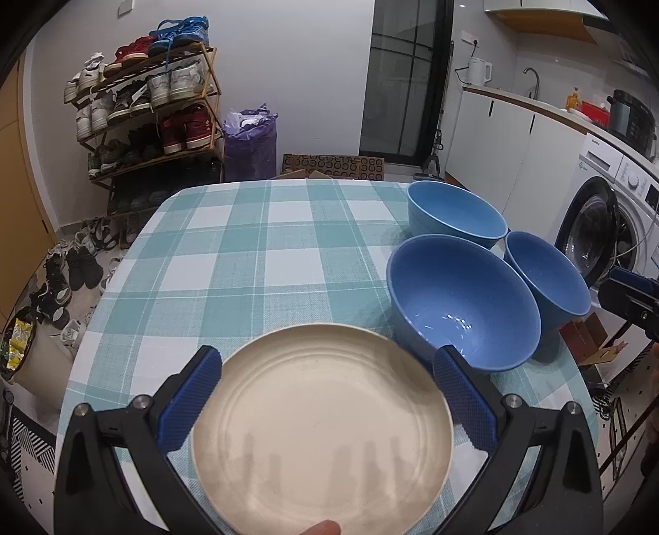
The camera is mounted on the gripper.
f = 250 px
Query: Say how far the point at x=259, y=296 is from the point at x=212, y=423. Report lengths in m. A rough figure will do. Leave out the unit.
Result: 0.16
Query: Distance of the point at x=314, y=460 relative to the point at x=153, y=312? Report lengths in m. A rough figure will do. Leave out the unit.
Result: 0.25
Query: how far the point at x=270, y=367 from the point at x=135, y=252
Report lengths in m. A rough figure will do. Leave out the unit.
Result: 0.32
Query: Tell me the distance between the camera and the point at x=426, y=402. Report lengths in m. A rough figure will do. Leave out the unit.
Result: 0.18
Query: Which is nearer to the camera, would you say: the point at x=314, y=460 or the point at x=135, y=252?
Result: point at x=314, y=460
